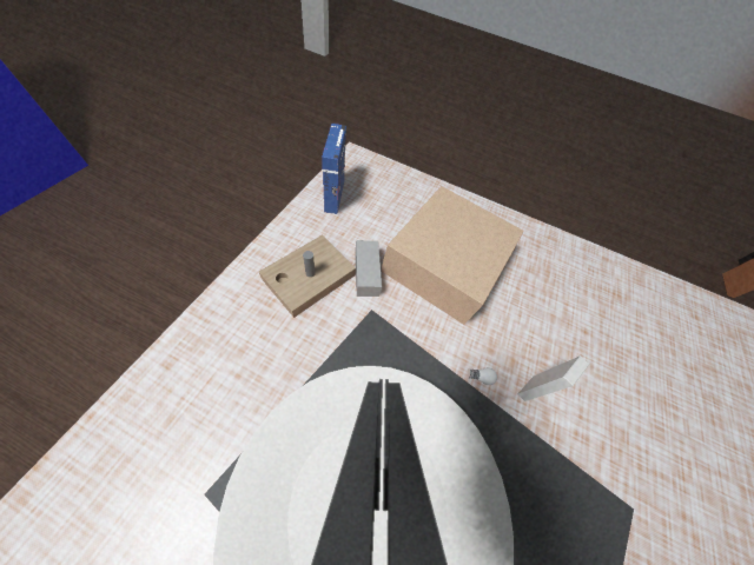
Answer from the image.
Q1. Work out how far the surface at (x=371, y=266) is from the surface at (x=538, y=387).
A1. 10 inches

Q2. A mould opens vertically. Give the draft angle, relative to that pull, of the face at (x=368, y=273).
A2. 90°

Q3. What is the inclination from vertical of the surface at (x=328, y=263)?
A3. 90°

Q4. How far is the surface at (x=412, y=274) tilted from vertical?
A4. 0°

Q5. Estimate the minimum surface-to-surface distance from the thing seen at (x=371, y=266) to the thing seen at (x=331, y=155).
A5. 3 inches

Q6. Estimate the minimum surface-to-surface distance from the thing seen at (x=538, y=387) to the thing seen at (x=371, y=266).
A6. 8 inches

